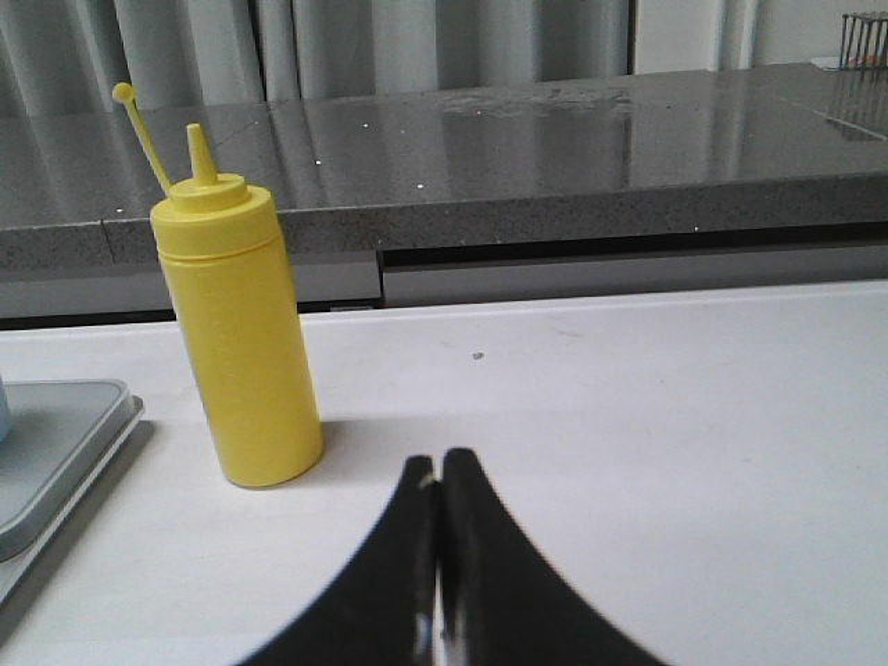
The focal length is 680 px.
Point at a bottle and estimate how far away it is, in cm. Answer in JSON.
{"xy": [217, 229], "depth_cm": 32.4}
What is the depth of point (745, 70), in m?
1.043
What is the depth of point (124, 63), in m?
1.134
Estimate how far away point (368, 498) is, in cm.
38.6
